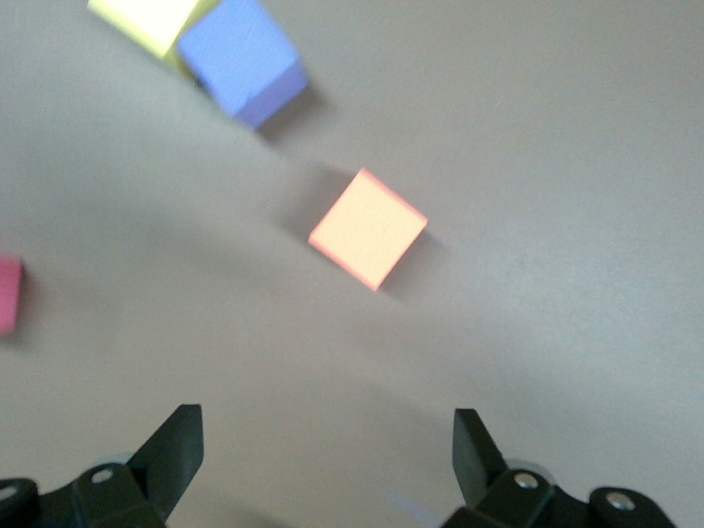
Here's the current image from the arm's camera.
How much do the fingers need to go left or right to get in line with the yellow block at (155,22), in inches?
Probably 4.8 inches left.
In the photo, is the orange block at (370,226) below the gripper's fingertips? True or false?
False.
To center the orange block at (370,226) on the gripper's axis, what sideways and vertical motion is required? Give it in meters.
The sideways and vertical offset from the gripper's axis to the orange block at (370,226) is 0.020 meters right and 0.080 meters up.
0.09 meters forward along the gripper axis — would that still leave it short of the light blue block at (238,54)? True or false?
True
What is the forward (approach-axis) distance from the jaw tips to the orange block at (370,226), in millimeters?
Approximately 138 millimeters.
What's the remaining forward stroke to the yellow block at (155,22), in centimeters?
That'd be 13.2 centimeters.
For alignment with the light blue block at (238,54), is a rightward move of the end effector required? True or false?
False
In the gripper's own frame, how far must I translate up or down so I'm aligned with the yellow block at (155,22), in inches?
The TCP, moving up or down in the gripper's own frame to center on the yellow block at (155,22), needs to go 8.4 inches up.
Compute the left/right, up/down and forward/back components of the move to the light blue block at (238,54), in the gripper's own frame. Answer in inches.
Shift 2.7 inches left, 7.6 inches up and 5.2 inches forward.
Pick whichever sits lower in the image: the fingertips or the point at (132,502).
In the image, the point at (132,502) appears lower than the fingertips.
